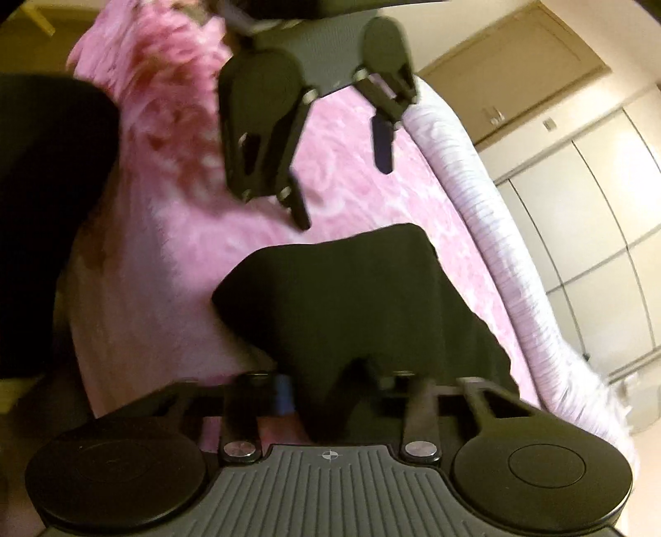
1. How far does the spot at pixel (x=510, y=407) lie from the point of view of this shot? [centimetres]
7.2 centimetres, roughly.
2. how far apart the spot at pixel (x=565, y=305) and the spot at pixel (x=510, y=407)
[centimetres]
My estimate is 217.5 centimetres.
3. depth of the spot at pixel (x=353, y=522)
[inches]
Depth: 1.6 inches.
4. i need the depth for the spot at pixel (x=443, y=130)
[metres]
It's roughly 0.823 metres from the lens.
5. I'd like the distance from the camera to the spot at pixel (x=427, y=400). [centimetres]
Depth: 7.9 centimetres.
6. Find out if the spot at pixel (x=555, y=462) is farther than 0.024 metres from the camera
yes
